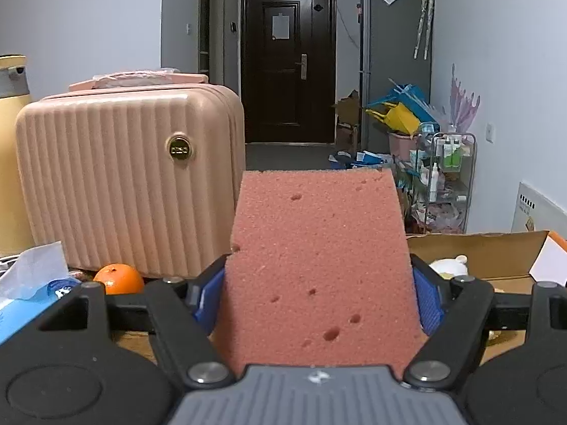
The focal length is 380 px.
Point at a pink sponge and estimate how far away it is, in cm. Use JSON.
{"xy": [318, 261], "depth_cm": 13.1}
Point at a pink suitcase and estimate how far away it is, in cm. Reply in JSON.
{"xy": [130, 180], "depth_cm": 39.4}
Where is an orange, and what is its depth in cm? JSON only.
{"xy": [118, 279], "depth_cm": 36.1}
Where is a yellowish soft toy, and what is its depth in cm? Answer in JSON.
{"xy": [450, 267], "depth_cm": 40.5}
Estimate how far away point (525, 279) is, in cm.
44.8
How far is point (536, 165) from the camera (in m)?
1.306
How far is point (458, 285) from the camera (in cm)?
10.1
